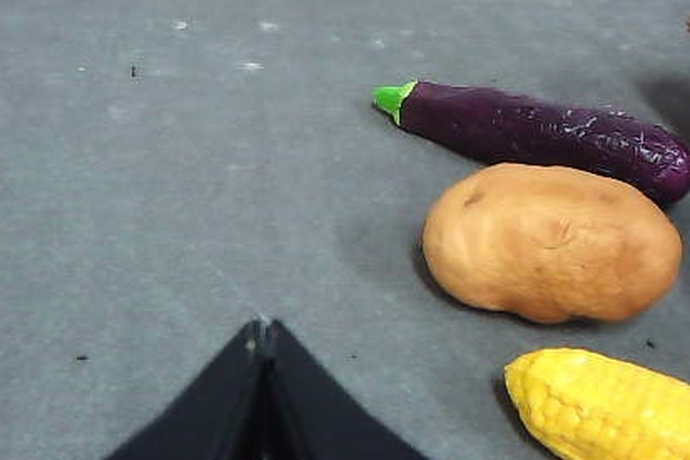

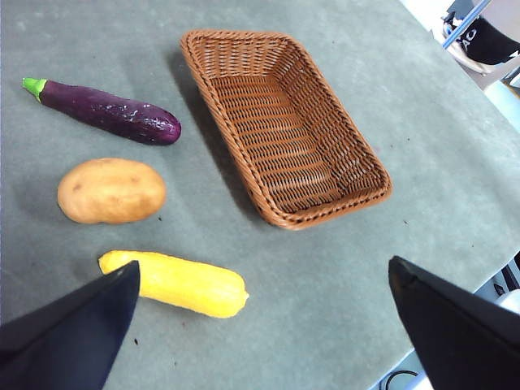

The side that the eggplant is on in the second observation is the left.
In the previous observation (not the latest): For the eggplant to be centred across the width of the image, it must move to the left.
